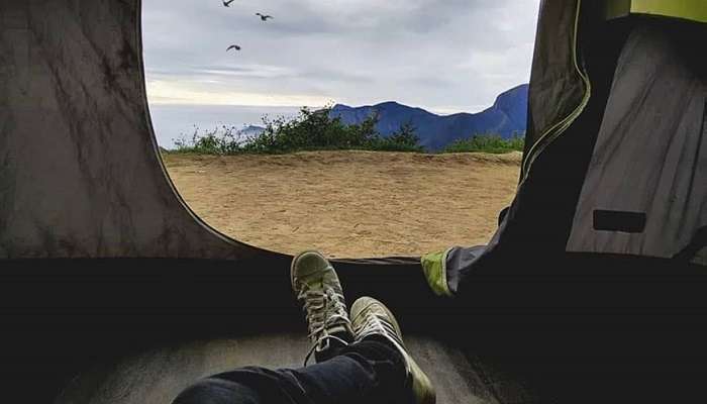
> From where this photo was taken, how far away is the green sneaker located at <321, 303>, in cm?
The camera is 169.4 cm from the green sneaker located at <321, 303>.
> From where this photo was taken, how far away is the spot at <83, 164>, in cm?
The camera is 166.4 cm from the spot at <83, 164>.
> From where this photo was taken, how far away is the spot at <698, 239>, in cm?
The camera is 174.8 cm from the spot at <698, 239>.
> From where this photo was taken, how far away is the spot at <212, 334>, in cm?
The camera is 179.4 cm from the spot at <212, 334>.
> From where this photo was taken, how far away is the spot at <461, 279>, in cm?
The camera is 172.6 cm from the spot at <461, 279>.
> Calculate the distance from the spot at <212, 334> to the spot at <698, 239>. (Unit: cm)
Around 109.6 cm.
